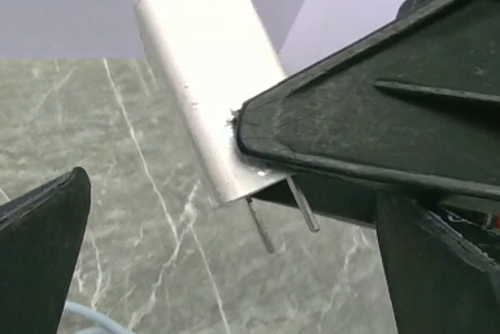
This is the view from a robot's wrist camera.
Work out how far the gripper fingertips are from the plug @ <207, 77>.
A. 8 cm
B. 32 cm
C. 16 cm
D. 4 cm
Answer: D.
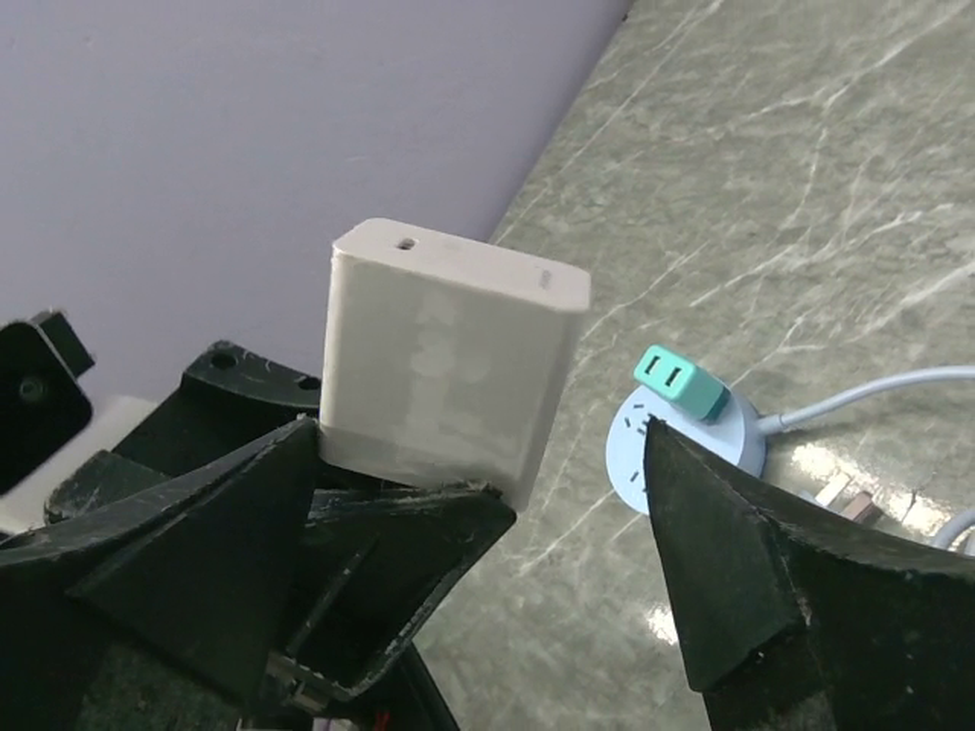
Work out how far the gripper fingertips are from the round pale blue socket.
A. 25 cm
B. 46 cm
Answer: A.
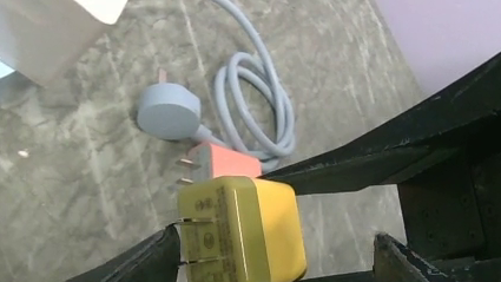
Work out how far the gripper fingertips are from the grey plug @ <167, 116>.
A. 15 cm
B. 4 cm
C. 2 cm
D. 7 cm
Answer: A.
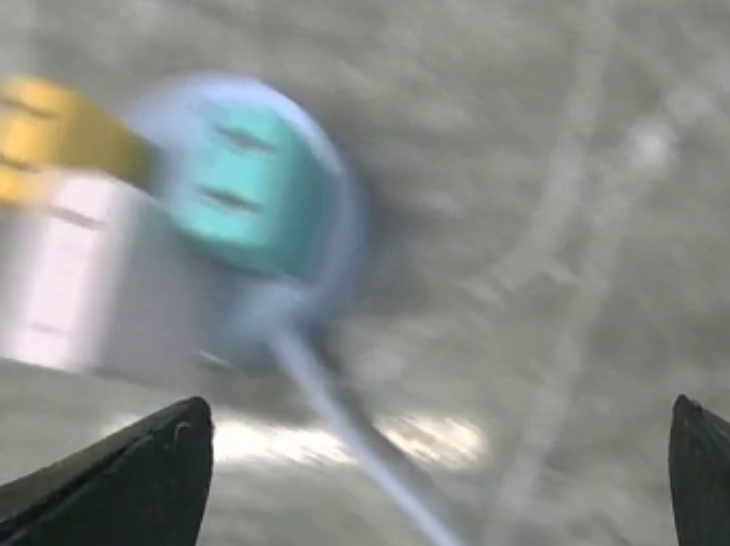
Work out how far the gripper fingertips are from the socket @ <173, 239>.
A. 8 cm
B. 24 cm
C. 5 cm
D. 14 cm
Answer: D.
